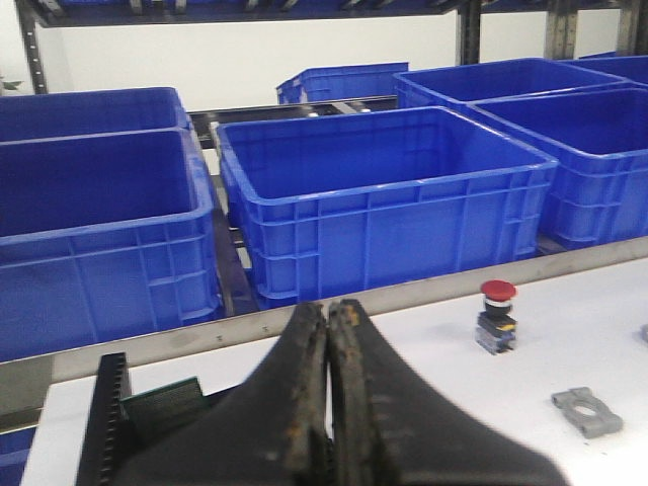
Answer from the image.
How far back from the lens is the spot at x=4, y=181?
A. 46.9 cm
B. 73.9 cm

B

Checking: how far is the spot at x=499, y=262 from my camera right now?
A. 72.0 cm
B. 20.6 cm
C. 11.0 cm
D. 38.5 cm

A

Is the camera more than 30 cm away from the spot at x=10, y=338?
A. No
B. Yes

B

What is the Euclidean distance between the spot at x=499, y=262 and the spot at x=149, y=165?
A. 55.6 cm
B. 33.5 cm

A

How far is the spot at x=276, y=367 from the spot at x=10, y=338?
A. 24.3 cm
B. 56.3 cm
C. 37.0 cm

B

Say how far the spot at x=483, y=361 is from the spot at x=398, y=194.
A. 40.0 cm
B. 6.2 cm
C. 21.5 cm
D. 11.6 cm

C

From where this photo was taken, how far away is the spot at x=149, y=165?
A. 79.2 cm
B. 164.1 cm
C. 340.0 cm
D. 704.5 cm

A

